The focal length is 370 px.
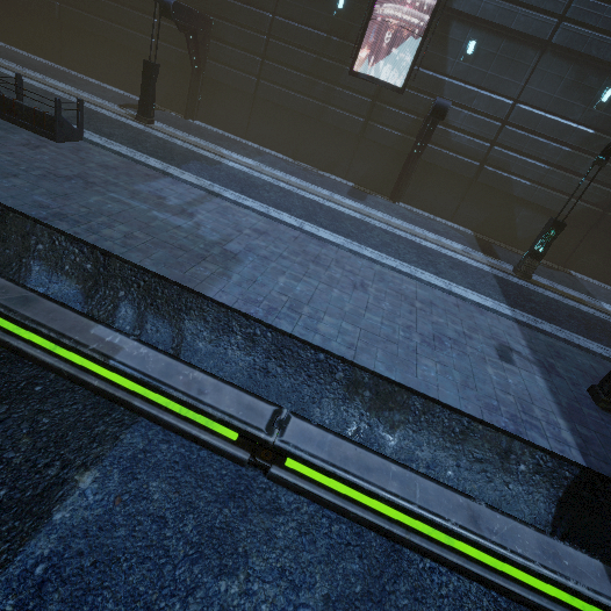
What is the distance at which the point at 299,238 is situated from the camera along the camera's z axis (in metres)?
10.9

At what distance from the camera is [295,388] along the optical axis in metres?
6.91

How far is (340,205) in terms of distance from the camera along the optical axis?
15360 mm

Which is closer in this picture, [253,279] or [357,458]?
[357,458]

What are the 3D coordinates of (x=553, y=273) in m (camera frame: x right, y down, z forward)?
(11.44, -1.53, 17.18)

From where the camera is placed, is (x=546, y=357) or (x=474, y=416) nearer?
(x=474, y=416)

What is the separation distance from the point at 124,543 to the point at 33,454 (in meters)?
1.71

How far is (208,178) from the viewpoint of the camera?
12.7 metres

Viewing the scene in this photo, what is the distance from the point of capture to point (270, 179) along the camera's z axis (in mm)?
15091

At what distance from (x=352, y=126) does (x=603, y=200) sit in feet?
40.0

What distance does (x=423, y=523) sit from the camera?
5729mm

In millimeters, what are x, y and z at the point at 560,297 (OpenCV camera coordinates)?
(9790, -337, 14376)

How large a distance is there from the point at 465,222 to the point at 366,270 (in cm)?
1131

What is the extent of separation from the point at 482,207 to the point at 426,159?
376 centimetres

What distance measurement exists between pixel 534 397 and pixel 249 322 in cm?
613

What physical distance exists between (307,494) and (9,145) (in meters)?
11.5

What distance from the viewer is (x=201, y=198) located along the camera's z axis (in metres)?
11.0

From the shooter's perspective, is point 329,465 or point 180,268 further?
point 180,268

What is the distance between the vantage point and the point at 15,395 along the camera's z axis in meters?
5.50

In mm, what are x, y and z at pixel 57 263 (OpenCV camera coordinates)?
(-4936, -863, 7311)

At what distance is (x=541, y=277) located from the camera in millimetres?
16038

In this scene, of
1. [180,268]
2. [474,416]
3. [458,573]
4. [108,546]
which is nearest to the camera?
[108,546]

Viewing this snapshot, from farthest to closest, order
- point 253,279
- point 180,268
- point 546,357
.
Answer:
point 546,357 → point 253,279 → point 180,268
